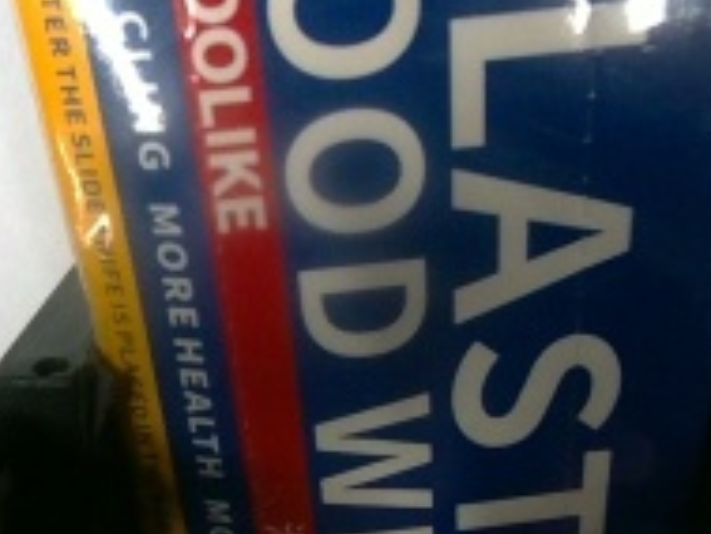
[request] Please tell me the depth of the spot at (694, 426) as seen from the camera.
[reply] 7.8 centimeters
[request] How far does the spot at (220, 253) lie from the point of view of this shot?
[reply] 6.8 centimeters
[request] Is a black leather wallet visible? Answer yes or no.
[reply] no
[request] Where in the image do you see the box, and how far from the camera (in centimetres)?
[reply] (483, 189), 6.7 centimeters
